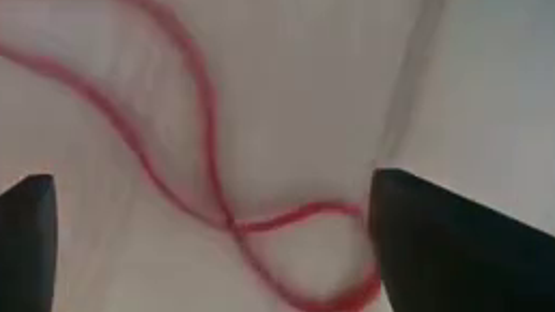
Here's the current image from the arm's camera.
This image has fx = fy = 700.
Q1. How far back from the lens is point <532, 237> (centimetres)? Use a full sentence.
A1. The camera sees point <532, 237> at a depth of 8.7 centimetres.

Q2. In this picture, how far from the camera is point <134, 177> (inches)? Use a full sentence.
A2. From where the picture was taken, point <134, 177> is about 5.5 inches away.

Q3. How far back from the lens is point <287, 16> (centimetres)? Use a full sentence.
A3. The range from the camera to point <287, 16> is 14.0 centimetres.

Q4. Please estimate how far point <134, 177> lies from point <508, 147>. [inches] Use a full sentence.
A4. The straight-line distance between point <134, 177> and point <508, 147> is 3.1 inches.

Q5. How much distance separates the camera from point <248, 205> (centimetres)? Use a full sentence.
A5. Seen from the camera, point <248, 205> lies at a depth of 14.7 centimetres.

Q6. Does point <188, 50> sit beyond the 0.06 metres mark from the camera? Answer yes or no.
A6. yes

